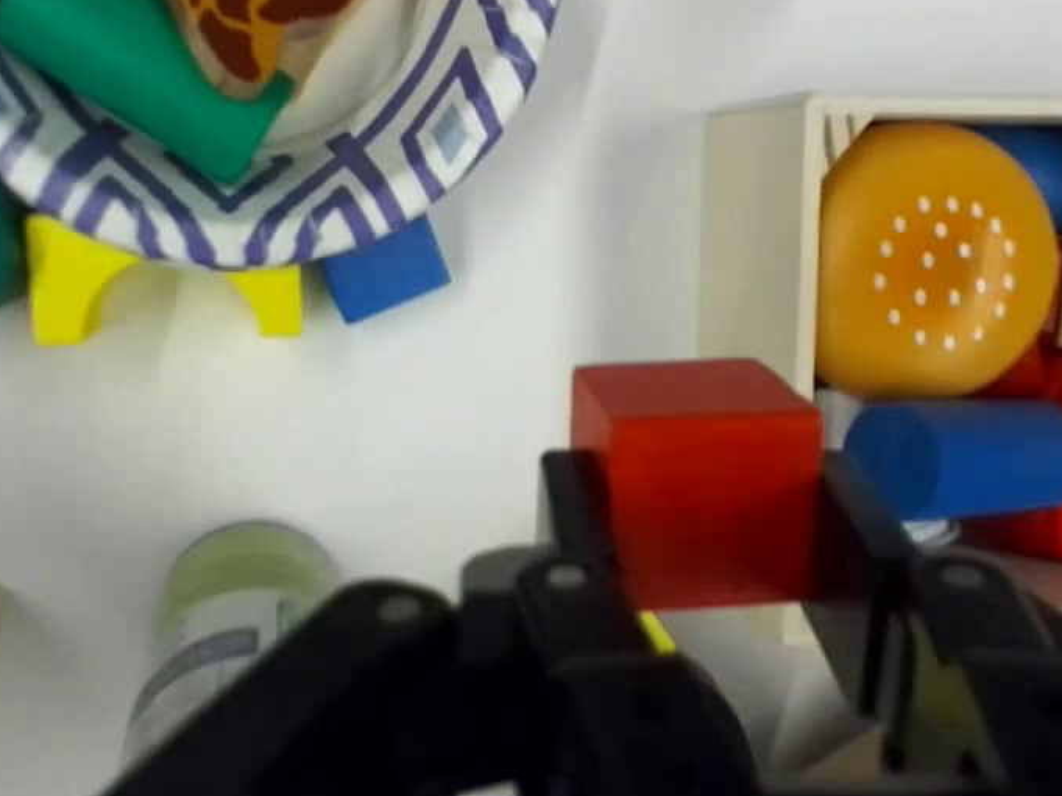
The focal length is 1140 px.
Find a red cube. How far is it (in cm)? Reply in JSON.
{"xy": [708, 504], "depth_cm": 15.7}
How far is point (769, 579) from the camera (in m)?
0.161
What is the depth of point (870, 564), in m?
0.134
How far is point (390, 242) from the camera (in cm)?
28.8
